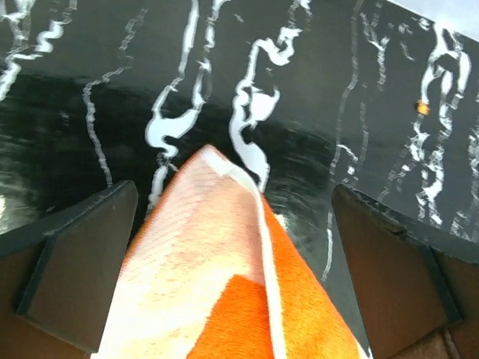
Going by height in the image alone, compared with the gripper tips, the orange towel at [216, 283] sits lower.
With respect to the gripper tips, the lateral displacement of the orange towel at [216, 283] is 0.3 inches to the left.
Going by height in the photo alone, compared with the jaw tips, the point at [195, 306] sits lower.
